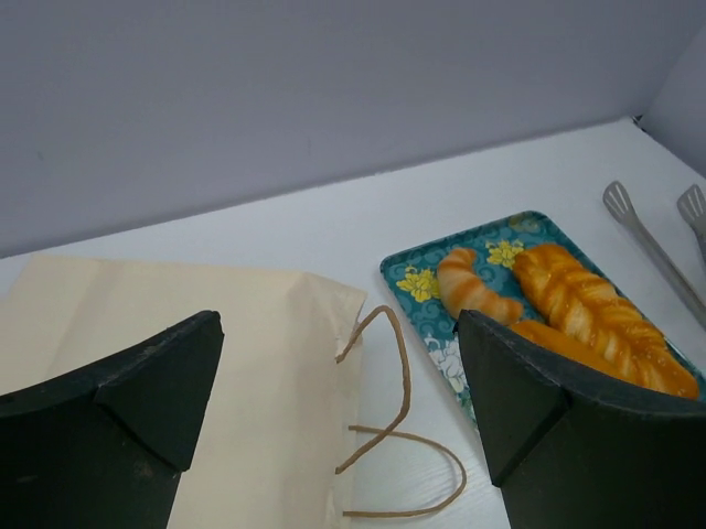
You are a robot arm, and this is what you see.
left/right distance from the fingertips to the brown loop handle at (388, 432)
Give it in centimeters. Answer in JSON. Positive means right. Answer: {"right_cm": 3.8}
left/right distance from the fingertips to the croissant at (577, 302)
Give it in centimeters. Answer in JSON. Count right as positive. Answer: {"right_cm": 25.9}
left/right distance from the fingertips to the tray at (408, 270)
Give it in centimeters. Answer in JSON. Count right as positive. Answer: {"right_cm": 7.4}
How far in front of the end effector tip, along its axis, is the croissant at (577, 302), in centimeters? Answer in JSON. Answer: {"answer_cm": 19.8}
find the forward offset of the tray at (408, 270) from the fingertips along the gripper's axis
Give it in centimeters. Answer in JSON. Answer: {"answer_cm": 26.4}
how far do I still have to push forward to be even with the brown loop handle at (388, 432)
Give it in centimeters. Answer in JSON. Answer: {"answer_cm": 5.9}
